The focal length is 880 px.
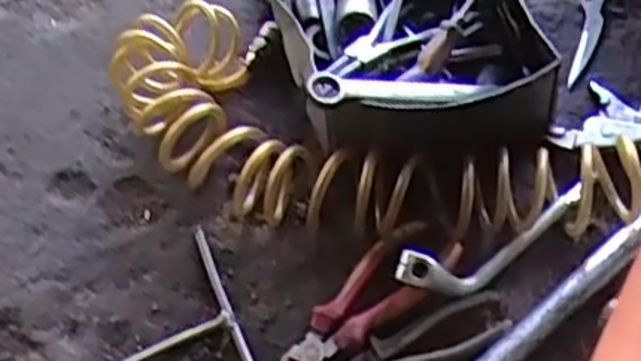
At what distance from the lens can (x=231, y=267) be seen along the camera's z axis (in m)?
0.722

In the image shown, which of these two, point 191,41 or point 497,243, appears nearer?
point 497,243

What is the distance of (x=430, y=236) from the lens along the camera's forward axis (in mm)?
713

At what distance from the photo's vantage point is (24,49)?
0.861 metres

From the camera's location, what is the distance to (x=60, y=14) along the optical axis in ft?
2.877

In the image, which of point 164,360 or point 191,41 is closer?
point 164,360

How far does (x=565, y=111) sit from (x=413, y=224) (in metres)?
0.188

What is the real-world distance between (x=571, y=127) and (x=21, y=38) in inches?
20.86

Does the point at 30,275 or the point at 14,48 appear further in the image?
the point at 14,48

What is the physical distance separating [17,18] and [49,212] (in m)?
0.230

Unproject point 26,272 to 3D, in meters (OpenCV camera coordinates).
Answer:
(-0.245, 0.077, 0.740)

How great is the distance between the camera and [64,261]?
2.423 feet

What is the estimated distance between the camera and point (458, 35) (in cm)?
73.6

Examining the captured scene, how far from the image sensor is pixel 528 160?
756mm

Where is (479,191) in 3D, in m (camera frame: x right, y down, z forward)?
(0.128, 0.009, 0.703)

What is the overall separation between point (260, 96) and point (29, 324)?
27.5 centimetres

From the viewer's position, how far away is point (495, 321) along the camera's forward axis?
2.242ft

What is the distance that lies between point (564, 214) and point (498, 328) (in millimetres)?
110

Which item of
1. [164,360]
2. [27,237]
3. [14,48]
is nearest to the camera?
[164,360]

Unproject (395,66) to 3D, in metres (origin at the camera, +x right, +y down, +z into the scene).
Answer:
(0.063, -0.095, 0.734)

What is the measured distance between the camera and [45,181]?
77.9cm

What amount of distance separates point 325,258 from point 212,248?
3.73 inches

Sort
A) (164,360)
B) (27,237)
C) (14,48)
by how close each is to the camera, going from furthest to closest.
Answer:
(14,48) → (27,237) → (164,360)
